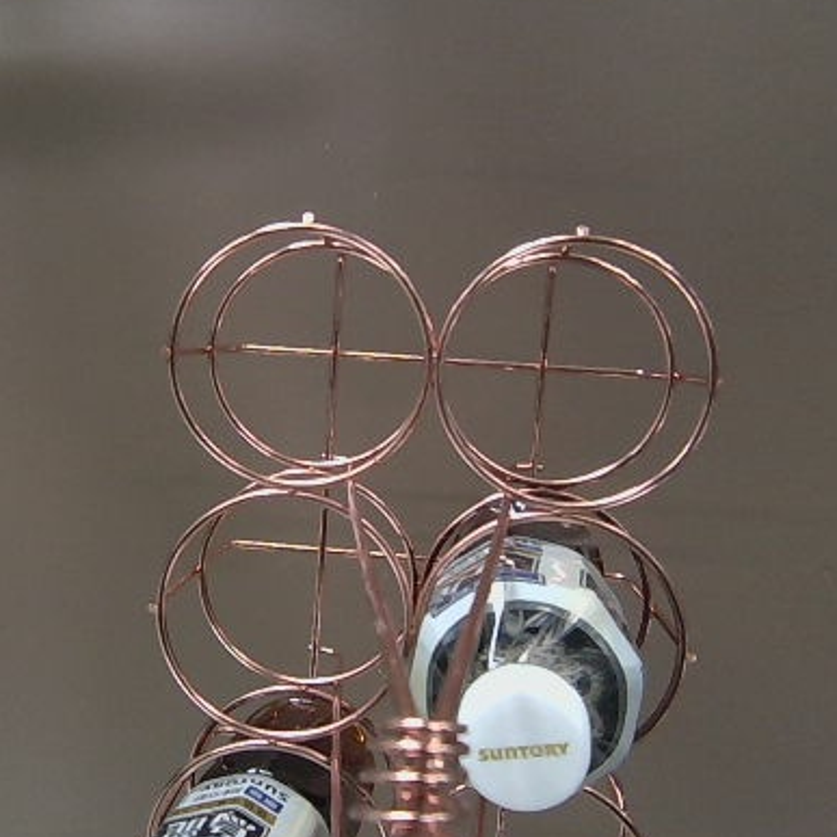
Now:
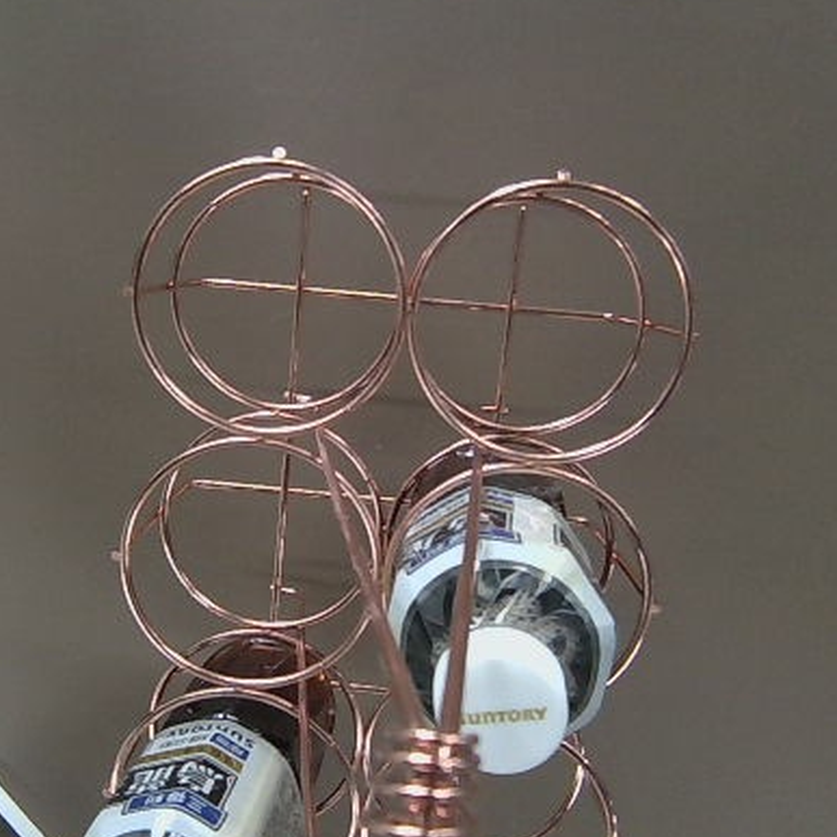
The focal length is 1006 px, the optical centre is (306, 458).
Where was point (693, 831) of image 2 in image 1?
out of view
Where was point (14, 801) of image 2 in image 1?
out of view
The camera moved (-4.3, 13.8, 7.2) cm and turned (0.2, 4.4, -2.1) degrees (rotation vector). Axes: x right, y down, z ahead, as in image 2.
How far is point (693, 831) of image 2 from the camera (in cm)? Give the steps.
Match in image 1: out of view, so can't triangulate
Depth by eye: about 49.7 cm
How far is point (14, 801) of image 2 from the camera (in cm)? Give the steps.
Match in image 1: out of view, so can't triangulate
Depth by eye: about 53.1 cm
